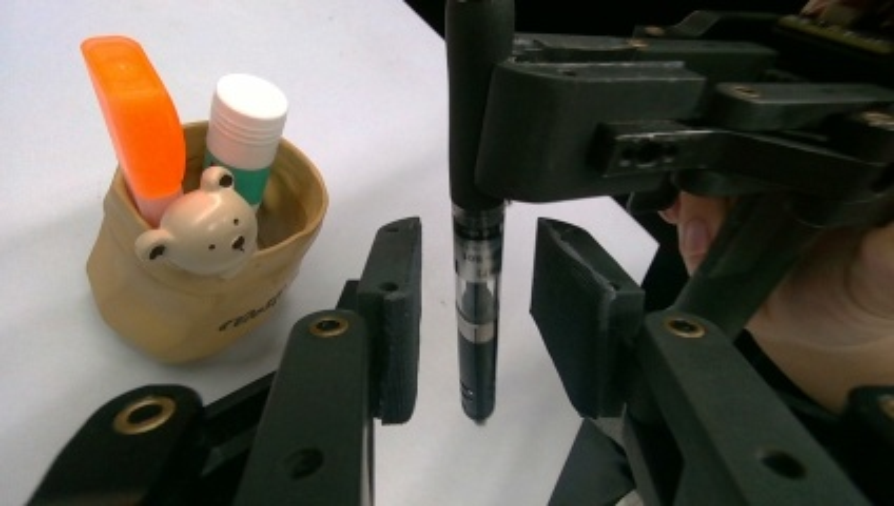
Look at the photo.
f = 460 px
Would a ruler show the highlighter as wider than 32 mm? no
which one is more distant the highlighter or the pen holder the pen holder
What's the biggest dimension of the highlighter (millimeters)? 47 mm
